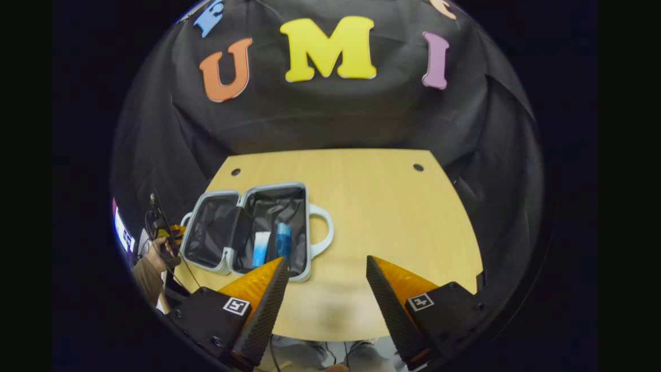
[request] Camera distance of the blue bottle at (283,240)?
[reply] 44.4 cm
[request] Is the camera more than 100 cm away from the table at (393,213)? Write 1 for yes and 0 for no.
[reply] 0
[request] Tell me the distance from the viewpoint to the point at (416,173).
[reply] 68.8 cm
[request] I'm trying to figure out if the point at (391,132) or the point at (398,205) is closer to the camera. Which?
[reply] The point at (398,205)
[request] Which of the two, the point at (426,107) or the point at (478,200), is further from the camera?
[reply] The point at (478,200)
